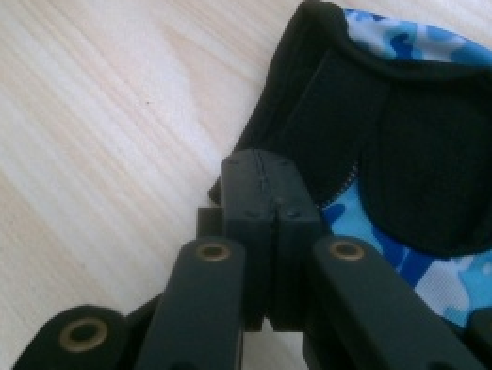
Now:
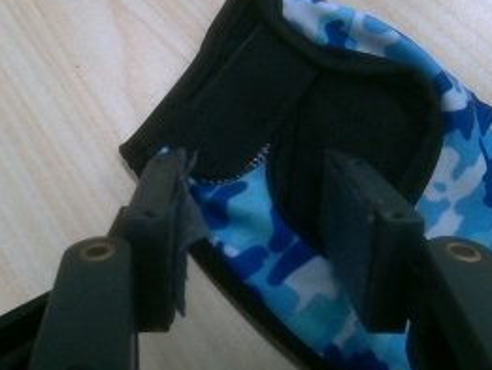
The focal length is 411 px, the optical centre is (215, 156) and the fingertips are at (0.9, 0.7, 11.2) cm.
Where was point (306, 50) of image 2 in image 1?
[376, 66]
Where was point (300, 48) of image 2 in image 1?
[371, 65]
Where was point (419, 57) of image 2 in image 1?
[487, 57]
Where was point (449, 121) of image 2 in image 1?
out of view
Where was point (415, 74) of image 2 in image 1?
[490, 74]
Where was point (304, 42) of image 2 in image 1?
[373, 59]
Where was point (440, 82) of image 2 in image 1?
out of view
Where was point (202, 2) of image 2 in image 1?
[257, 23]
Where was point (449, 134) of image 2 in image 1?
out of view
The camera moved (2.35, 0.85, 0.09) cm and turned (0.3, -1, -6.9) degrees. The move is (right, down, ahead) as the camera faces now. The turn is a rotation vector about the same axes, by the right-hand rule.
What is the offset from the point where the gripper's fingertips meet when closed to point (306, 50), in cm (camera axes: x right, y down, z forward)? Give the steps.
Match in image 1: (376, 66)
Lens distortion: small
With the camera's turn undone = (376, 66) rotated by (-0.3, 1, 6.9) degrees = (394, 88)
Shift in x = 394 - 306 = 88 px
Pixels from centre = 394 - 215 = 179 px
Depth = (focal length · move right - pixels from centre · move ahead) / shift = (411 · 2.35 - 179 · 0.09) / 88 = (965.85 - 16.11) / 88 = 949.74 / 88 = 10.8 cm
Right of the camera = (x - centre x) · depth / focal length = (306 - 215) · 10.8 / 411 = 2.4 cm
Down from the camera = (y - centre y) · depth / focal length = (50 - 156) · 10.8 / 411 = -2.8 cm
Offset = (right, down, depth) - fingertips = (2.4, -2.8, 10.8) - (0.9, 0.7, 11.2) = (1.5, -3.5, -0.4) cm
Is that point where the fingertips would close? no
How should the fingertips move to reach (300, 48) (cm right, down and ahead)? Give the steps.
Match in image 1: (371, 65)
Lens distortion: small
With the camera's turn undone = (371, 65) rotated by (-0.3, 1, 6.9) degrees = (389, 87)
Shift in x = 389 - 300 = 89 px
Pixels from centre = 389 - 215 = 174 px
Depth = (focal length · move right - pixels from centre · move ahead) / shift = (411 · 2.35 - 174 · 0.09) / 89 = (965.85 - 15.66) / 89 = 950.19 / 89 = 10.7 cm
Right of the camera = (x - centre x) · depth / focal length = (300 - 215) · 10.7 / 411 = 2.2 cm
Down from the camera = (y - centre y) · depth / focal length = (48 - 156) · 10.7 / 411 = -2.8 cm
Offset = (right, down, depth) - fingertips = (2.2, -2.8, 10.7) - (0.9, 0.7, 11.2) = (1.3, -3.5, -0.5) cm
Is that point where the fingertips would close? no
